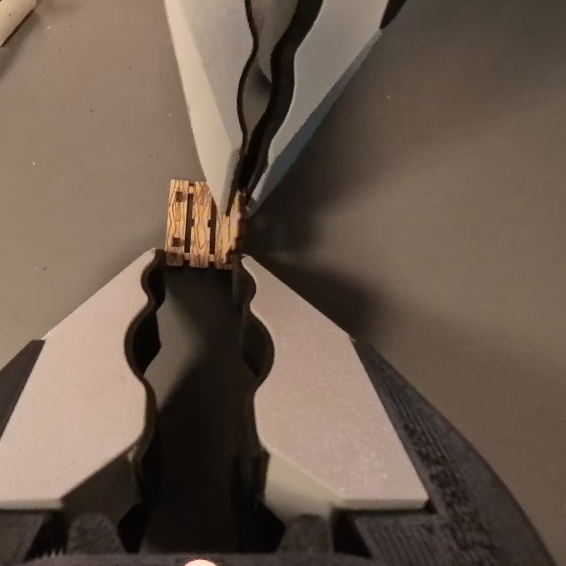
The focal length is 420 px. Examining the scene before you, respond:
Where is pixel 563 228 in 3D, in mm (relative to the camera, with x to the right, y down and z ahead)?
(106, -20, 191)

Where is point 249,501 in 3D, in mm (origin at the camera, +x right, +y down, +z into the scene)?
(-12, 69, 129)

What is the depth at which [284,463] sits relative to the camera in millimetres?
69

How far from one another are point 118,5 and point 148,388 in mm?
184

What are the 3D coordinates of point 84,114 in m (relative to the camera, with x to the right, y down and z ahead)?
(-0.082, -0.068, 0.161)

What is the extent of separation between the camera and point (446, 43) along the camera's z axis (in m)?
0.213

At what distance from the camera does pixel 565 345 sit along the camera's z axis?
17.3cm

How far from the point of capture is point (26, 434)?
0.065m

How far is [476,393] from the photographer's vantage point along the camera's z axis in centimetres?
15.9

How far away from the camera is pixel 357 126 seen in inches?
7.37

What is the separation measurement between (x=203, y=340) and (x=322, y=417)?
0.073 m

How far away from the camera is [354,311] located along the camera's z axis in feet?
0.522

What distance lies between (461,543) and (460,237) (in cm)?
13.5

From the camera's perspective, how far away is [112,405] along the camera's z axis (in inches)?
2.88

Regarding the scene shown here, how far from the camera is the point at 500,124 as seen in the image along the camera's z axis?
20.3cm
